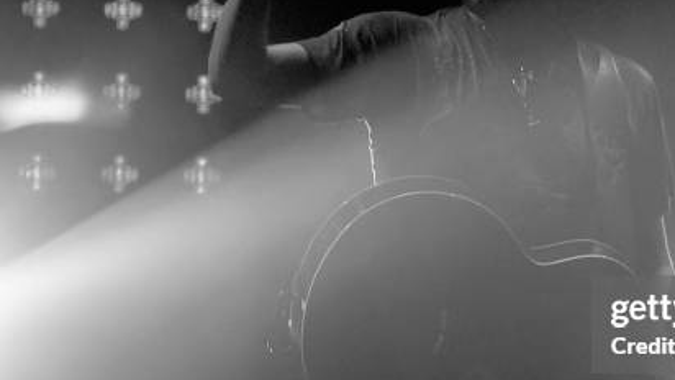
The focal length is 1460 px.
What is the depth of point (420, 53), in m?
2.31
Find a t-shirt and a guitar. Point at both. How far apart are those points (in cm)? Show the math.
T-shirt: pixel (503, 122), depth ≈ 230.4 cm
Guitar: pixel (449, 328), depth ≈ 219.7 cm
Difference in the image plane ≈ 32.5 cm
Depth difference = 230.4 - 219.7 = 10.7 cm
Total distance = sqrt(difference in the image plane^2 + depth difference^2) = sqrt(32.5^2 + 10.7^2) = 34.2 cm
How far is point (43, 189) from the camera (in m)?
3.15
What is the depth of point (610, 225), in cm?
230.2
